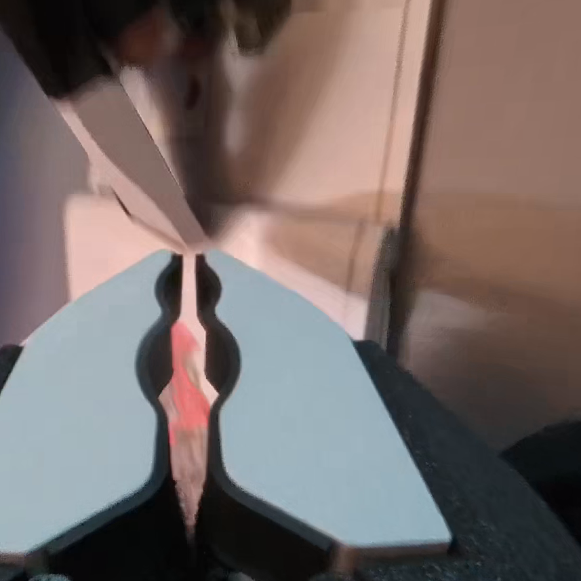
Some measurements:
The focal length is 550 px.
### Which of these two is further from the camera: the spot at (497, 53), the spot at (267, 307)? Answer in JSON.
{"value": "spot at (497, 53)"}

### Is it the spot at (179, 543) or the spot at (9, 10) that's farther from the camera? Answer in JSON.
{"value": "spot at (179, 543)"}

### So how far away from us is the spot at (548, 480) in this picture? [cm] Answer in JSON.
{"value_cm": 11.6}

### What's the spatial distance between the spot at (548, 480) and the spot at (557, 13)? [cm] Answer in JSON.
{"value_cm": 9.3}

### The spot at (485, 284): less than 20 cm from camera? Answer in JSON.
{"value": true}

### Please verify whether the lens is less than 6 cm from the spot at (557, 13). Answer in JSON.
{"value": false}

